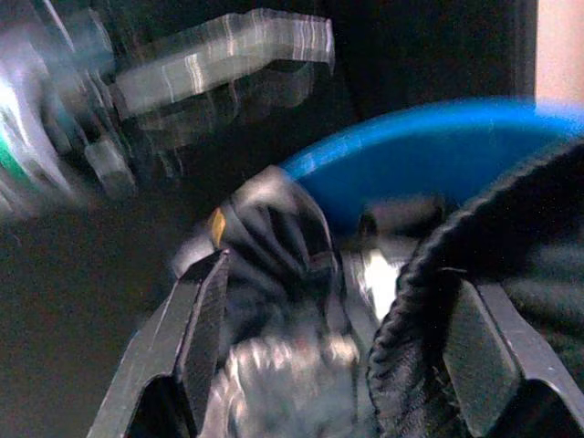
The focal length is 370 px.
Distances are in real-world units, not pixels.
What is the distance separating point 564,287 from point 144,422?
0.352 feet

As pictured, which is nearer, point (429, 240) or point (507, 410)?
point (507, 410)

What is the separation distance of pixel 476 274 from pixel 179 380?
2.74 inches

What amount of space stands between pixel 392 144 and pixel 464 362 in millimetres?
213

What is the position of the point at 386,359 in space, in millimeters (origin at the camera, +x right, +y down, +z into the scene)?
(26, 40, 101)

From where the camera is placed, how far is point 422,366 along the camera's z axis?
0.338 ft

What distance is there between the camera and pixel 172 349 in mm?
70

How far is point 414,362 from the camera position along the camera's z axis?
0.10m

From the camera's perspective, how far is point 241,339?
0.24 m

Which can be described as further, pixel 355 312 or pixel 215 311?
pixel 355 312

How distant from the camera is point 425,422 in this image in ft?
0.35

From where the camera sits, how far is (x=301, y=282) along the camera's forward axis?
26.8 centimetres

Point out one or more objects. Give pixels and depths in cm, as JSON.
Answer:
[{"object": "ribbed black cuff", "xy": [430, 301], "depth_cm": 9.6}]

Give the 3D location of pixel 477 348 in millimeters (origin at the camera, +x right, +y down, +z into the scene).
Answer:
(41, 29, 81)

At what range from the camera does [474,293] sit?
0.08m

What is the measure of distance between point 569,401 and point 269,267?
0.22 meters

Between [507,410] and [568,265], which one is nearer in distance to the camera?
[507,410]

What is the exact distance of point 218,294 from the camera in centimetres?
9.5
